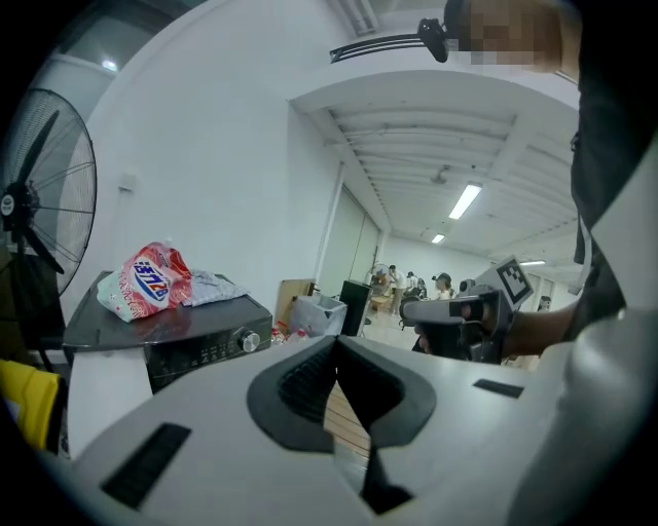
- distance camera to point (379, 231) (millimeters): 4728
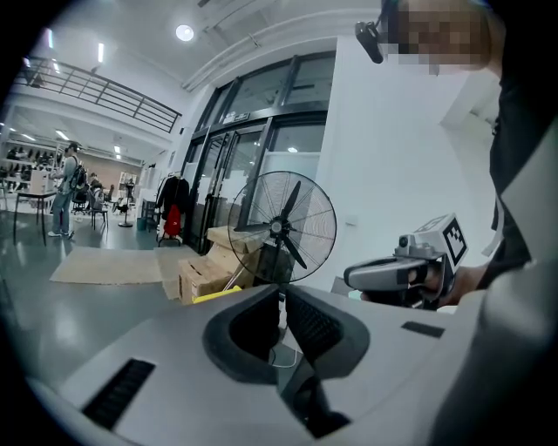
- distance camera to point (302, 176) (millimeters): 893
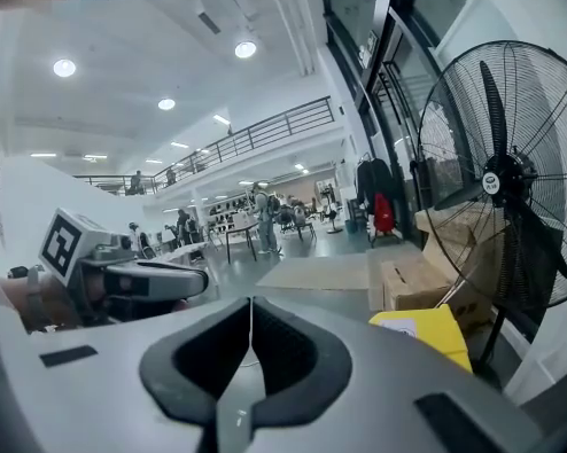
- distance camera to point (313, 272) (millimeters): 2653
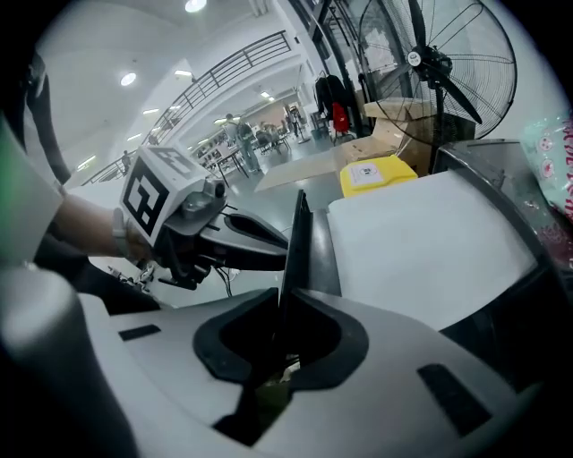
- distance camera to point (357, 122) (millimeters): 2246
